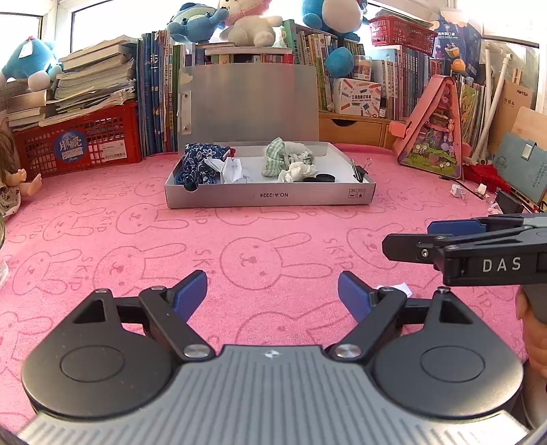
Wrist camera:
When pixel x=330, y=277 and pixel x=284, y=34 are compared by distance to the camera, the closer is pixel x=330, y=277.
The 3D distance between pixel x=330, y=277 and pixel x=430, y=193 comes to 325 millimetres.
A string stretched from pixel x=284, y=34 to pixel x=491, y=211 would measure 615 millimetres.
